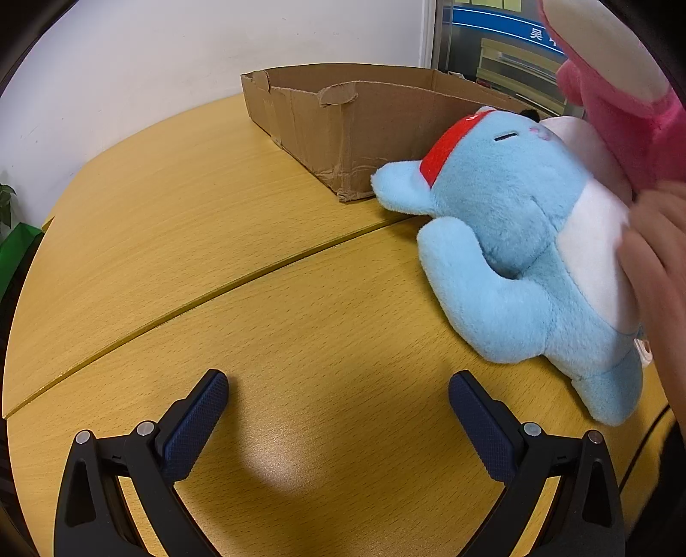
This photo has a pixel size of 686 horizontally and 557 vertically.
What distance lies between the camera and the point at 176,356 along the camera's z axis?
118 mm

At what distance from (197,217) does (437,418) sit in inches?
7.97

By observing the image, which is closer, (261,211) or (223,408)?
(223,408)

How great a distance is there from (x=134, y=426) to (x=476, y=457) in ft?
0.55

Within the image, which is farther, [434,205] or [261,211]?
[261,211]

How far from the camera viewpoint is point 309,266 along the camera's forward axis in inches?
6.12

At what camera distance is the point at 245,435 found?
10.0 centimetres

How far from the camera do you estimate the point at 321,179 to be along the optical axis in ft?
0.65

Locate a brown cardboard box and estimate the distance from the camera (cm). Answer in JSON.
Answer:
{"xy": [355, 128], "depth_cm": 14.0}

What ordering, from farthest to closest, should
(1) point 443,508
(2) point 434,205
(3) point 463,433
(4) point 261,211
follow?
1. (4) point 261,211
2. (2) point 434,205
3. (3) point 463,433
4. (1) point 443,508

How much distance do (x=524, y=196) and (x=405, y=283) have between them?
0.274 feet

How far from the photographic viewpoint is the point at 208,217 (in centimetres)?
17.3

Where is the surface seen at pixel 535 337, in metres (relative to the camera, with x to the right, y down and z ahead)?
(0.091, 0.021, 0.099)

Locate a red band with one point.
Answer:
(448, 151)

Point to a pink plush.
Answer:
(621, 85)

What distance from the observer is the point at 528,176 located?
0.09 meters

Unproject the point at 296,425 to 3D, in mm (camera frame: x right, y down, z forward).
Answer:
(-19, 57, 104)

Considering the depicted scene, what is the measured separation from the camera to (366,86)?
0.12 meters

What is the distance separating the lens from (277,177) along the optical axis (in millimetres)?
208

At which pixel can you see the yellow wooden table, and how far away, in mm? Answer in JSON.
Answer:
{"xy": [214, 257], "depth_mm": 153}

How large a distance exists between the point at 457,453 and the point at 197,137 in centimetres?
43.6
